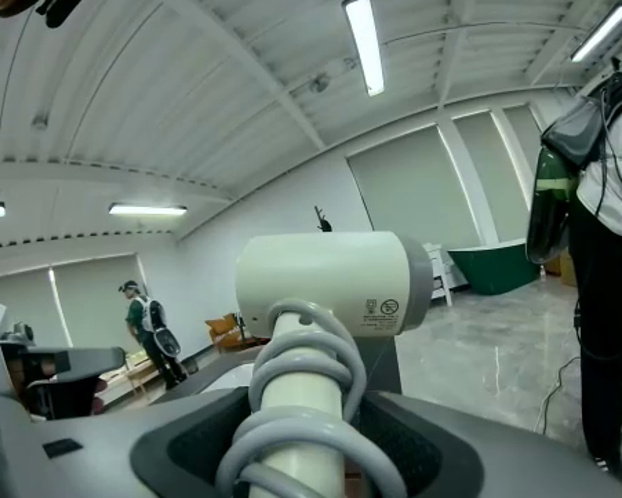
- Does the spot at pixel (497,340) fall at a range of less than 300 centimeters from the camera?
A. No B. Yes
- B
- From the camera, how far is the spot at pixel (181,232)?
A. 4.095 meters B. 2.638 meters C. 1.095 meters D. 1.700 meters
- A
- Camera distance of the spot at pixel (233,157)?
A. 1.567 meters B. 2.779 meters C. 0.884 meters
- B
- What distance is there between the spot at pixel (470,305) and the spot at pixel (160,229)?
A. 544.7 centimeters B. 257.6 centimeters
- A
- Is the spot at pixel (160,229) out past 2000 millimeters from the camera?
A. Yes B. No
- A
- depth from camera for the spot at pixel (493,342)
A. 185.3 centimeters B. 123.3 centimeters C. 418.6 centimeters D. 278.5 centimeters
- B
